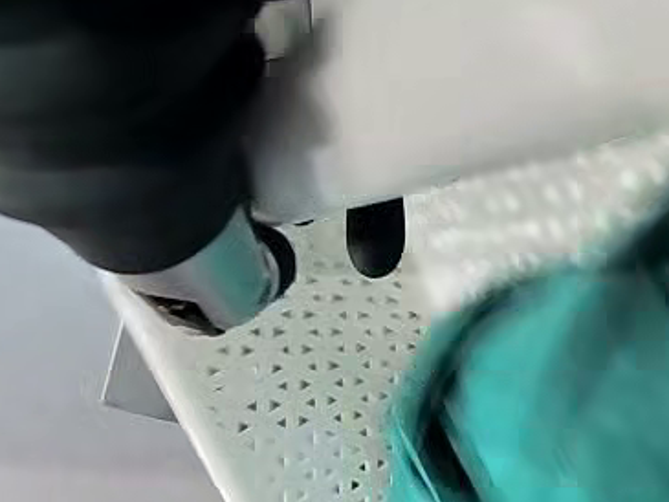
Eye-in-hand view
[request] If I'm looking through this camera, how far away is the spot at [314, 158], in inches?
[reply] 3.2 in
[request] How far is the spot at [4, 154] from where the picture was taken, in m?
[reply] 0.063 m
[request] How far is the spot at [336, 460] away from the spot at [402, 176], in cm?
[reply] 19.0 cm
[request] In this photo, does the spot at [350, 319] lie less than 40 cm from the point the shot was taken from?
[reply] Yes
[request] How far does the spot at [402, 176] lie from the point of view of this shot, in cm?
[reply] 7.7 cm
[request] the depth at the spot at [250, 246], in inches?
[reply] 3.8 in
